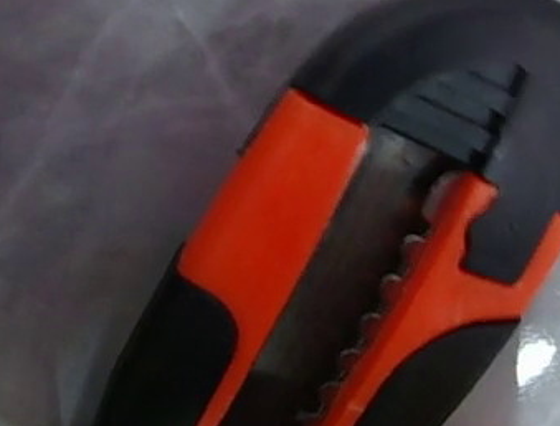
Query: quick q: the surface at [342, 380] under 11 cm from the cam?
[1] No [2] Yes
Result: [2] Yes
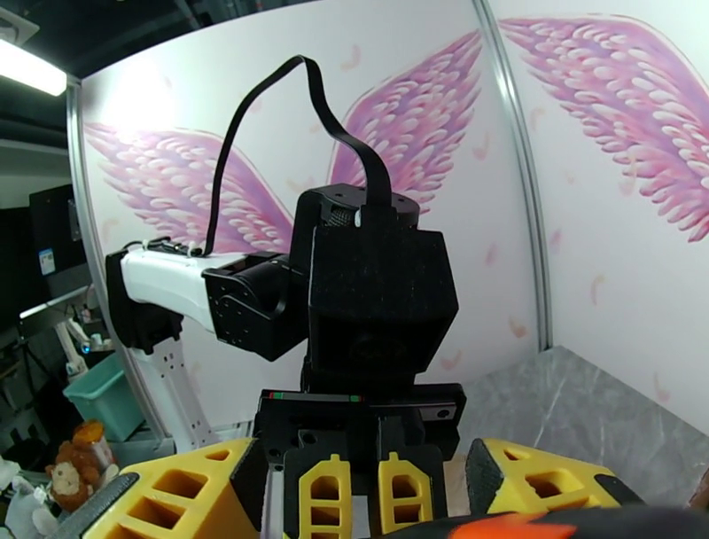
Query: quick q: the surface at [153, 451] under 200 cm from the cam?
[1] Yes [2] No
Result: [1] Yes
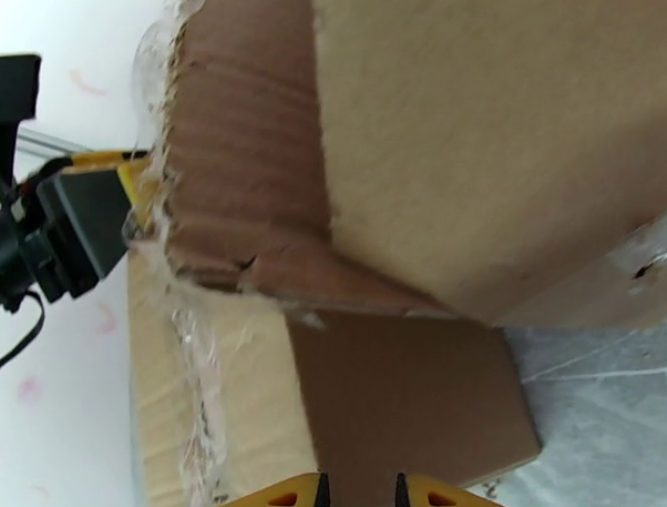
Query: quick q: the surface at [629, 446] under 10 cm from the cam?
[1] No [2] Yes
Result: [1] No
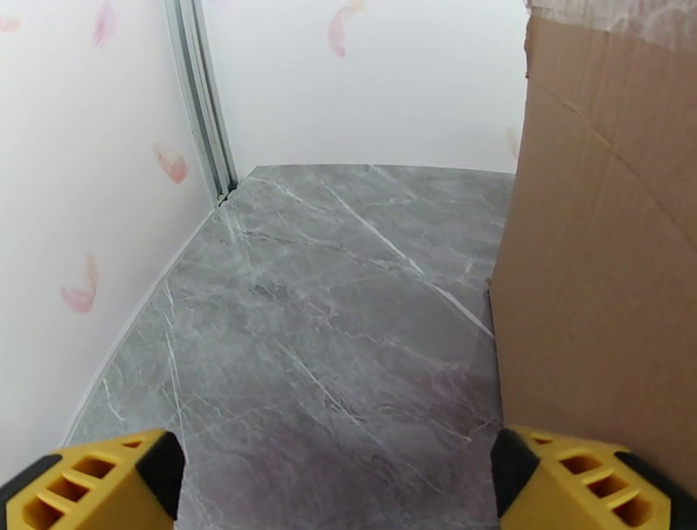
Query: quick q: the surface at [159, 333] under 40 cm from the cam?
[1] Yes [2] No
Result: [1] Yes
